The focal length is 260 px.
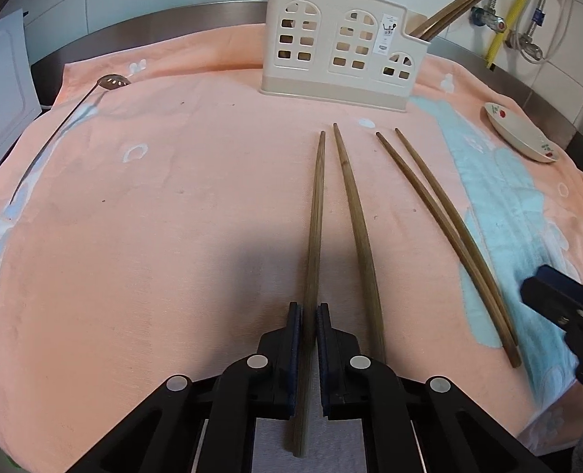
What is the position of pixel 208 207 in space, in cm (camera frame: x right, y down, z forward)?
(-5.4, -1.9, 16.1)

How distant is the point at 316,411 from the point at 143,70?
46.9 cm

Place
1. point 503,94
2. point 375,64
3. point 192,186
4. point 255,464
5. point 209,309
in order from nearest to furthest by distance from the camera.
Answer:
1. point 255,464
2. point 209,309
3. point 192,186
4. point 375,64
5. point 503,94

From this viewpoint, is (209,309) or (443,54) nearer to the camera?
(209,309)

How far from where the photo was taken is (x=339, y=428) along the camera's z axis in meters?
0.092

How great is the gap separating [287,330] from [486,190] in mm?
249

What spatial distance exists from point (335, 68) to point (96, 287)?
0.982 ft

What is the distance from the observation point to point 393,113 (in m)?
0.284

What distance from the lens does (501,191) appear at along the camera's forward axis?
0.711 feet

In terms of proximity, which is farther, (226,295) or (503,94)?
(503,94)

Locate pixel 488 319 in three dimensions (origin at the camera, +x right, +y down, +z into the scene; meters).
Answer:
(0.129, 0.054, 0.128)

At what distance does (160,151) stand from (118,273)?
116 mm

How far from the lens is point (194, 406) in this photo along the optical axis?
61 millimetres

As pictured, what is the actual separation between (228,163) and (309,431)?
0.181m

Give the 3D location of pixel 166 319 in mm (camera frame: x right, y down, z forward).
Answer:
(-64, 41, 116)

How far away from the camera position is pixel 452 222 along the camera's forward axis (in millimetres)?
178

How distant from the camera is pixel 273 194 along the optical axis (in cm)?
17.3

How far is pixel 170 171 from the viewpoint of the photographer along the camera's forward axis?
0.590ft

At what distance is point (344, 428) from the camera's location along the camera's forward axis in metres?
0.092

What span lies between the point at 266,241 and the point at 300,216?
28 mm

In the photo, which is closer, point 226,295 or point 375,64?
point 226,295

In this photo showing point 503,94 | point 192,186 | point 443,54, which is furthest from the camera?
point 503,94

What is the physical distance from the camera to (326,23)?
0.201m
